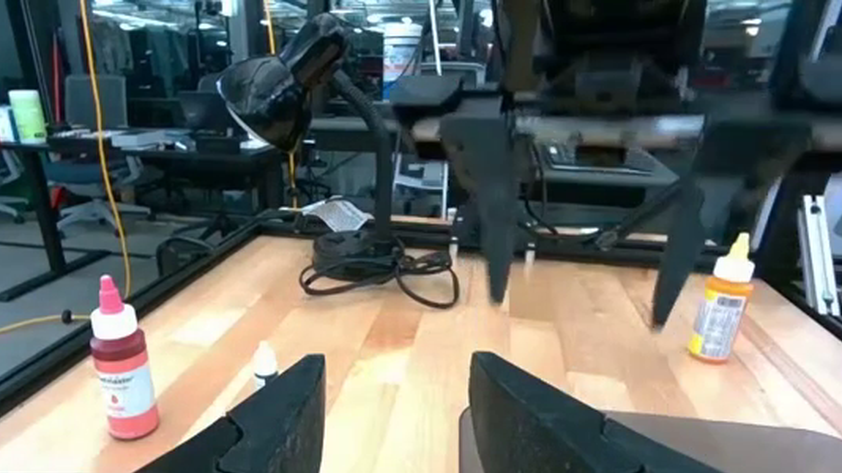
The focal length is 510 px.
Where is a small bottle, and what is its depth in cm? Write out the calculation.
Location: (119, 352)
Edge pixels: (104, 276), (136, 437)
Size in the image = sqrt((136 - 104)**2 + (437 - 276)**2) = 164 px
Real size ~ 11.8 cm
Distance = focal length * real size / size in the image = 510 * 11.8 / 164 = 36.7 cm
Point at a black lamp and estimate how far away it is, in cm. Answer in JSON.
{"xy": [265, 84], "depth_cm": 61.0}
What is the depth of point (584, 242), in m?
0.744
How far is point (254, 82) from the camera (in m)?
0.613
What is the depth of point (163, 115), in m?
3.279
